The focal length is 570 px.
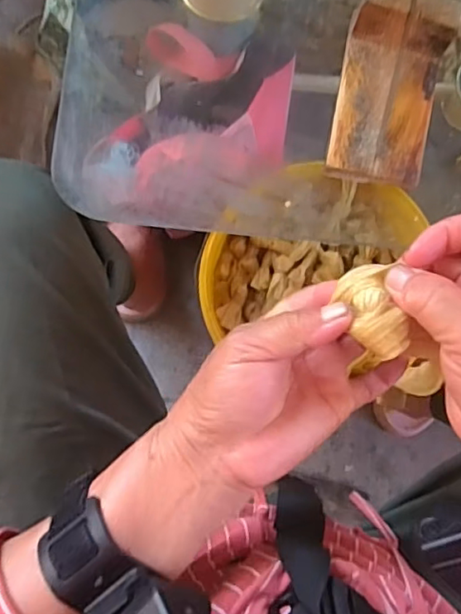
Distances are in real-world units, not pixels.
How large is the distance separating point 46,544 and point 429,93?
34.1 centimetres

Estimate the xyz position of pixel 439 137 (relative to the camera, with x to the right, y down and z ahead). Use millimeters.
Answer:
(317, -257, 815)

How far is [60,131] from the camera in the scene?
0.38 metres

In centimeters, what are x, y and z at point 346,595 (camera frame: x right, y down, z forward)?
(6.0, 14.7, 29.5)

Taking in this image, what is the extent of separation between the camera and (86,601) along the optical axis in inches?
10.99

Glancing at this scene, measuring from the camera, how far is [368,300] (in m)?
0.27

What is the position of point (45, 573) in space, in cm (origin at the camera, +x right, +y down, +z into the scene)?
(-8.4, 12.3, 28.2)

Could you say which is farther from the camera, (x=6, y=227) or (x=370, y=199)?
(x=370, y=199)

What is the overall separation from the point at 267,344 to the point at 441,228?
0.333 feet

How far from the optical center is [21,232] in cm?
36.3

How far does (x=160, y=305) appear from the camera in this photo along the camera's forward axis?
827 millimetres

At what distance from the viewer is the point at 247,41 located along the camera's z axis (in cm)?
56.8

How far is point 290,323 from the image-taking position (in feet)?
0.90

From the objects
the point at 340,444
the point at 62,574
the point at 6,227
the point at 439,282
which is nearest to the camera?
the point at 439,282

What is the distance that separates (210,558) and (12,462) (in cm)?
13.3

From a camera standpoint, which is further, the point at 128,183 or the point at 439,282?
the point at 128,183

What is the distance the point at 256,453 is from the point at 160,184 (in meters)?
0.19

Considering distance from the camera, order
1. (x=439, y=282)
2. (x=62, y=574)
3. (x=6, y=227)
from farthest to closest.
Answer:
(x=6, y=227) → (x=62, y=574) → (x=439, y=282)

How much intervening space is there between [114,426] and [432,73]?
0.31m

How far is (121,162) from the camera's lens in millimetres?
375

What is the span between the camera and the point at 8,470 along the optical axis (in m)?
0.37

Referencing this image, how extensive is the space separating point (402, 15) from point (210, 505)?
296mm

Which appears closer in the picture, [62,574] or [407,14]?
[62,574]
